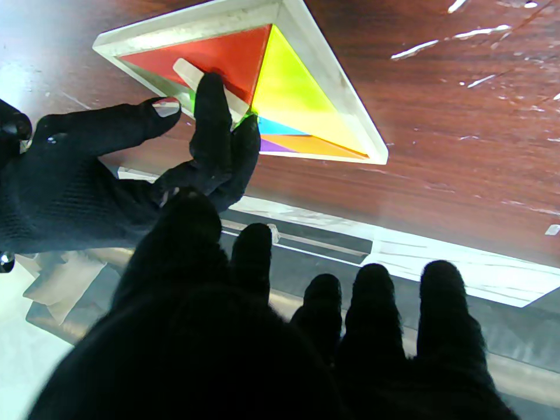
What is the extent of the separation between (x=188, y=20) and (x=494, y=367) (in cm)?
60.2

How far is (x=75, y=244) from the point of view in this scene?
0.635 ft

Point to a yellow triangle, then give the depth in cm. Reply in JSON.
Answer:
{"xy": [297, 99], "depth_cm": 19.6}

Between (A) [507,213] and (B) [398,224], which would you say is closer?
(A) [507,213]

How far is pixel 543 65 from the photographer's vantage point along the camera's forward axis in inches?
5.11

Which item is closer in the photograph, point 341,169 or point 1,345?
point 341,169

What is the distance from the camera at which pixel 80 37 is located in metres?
0.219

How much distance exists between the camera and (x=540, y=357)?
1.546ft

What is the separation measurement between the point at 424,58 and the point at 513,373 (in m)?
0.541

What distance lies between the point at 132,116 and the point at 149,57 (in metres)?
0.044

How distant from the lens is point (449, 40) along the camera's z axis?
13.3cm

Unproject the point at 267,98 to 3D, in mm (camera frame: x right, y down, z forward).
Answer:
(-8, -72, 205)

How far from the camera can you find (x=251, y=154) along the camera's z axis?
0.685 ft

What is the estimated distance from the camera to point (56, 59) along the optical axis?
26.5cm

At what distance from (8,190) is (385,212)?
37.1 centimetres

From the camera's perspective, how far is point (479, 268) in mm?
480

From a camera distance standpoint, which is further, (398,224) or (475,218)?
(398,224)

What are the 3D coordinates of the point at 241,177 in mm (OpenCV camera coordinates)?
(-24, -21, 204)
